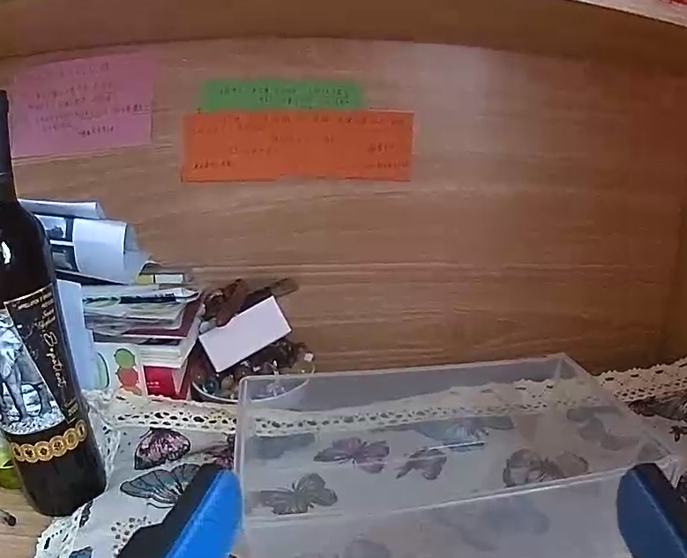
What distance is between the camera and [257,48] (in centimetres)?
44.4

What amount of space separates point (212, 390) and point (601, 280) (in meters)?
0.408

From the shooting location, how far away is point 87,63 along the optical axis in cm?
42.9

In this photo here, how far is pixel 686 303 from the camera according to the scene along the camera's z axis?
51.3 centimetres

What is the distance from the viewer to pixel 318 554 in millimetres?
245

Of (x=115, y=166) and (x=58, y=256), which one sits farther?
(x=115, y=166)

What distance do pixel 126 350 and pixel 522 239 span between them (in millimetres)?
378

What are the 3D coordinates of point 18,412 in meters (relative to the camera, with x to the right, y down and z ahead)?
(-0.219, 0.081, 0.305)

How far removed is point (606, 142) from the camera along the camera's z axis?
1.620ft

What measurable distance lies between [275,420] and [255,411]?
0.020 meters

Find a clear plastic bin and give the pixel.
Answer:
(430,453)

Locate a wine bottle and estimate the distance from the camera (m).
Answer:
(20,329), 0.298 m

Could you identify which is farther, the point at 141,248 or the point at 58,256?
the point at 141,248

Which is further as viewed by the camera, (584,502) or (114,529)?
(114,529)

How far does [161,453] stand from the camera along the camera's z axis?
389 millimetres

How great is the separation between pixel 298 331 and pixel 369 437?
5.33 inches

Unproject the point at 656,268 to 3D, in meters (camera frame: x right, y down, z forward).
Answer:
(0.349, -0.017, 0.536)

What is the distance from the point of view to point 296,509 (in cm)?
34.3

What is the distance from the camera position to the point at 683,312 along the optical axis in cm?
51.9
